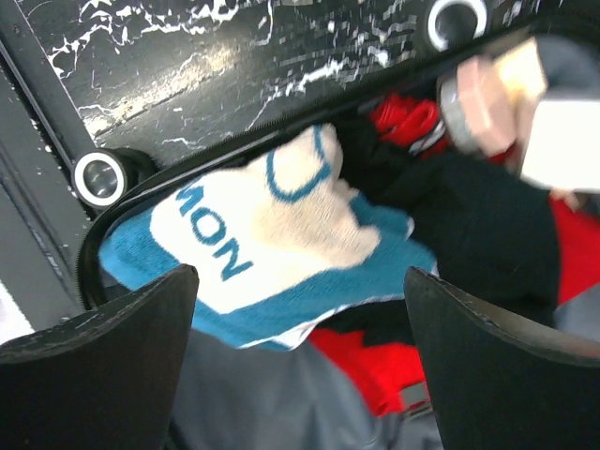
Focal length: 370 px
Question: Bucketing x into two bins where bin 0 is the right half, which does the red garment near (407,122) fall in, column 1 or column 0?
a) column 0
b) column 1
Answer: a

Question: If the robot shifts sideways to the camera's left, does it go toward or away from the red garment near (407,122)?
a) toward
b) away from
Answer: b

